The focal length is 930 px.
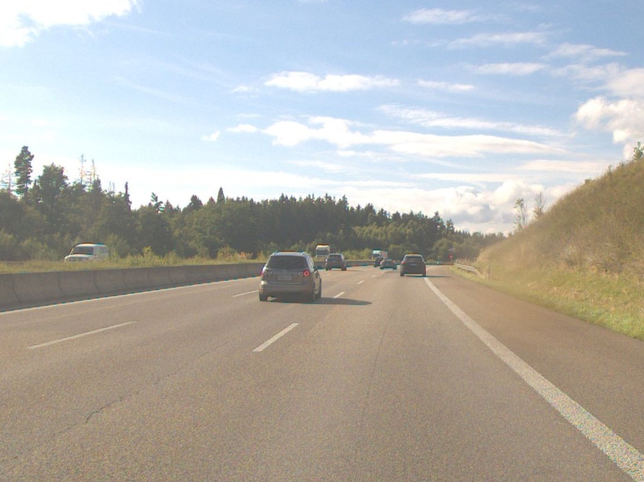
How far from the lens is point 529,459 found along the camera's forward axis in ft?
22.7

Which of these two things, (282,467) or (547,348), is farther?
(547,348)

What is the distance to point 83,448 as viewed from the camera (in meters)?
7.49

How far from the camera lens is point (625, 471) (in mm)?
6500

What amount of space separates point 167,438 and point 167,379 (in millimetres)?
3743

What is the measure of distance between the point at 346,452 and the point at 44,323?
14.4 m

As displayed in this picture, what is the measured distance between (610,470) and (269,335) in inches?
450

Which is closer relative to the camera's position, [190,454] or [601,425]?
[190,454]

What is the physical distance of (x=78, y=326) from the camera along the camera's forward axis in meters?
19.5

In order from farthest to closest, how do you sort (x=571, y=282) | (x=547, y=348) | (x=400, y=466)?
(x=571, y=282) > (x=547, y=348) > (x=400, y=466)

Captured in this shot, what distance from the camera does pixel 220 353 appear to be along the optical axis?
14662mm

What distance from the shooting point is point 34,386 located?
1087 centimetres

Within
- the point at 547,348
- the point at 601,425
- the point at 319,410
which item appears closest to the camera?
the point at 601,425

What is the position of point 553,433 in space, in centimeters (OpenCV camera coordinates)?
(201, 161, 795)

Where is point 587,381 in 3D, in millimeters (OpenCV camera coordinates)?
(3254, 1650, 11173)

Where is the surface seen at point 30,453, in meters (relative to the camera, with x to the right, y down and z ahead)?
(-2.21, 1.54, 7.28)

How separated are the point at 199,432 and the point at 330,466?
1734 millimetres

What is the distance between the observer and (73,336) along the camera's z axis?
1709 centimetres

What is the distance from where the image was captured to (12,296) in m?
26.6

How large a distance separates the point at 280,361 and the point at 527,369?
3.53 meters

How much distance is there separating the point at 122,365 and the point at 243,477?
6874mm

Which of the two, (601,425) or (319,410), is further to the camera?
(319,410)

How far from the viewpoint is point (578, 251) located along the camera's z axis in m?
43.5
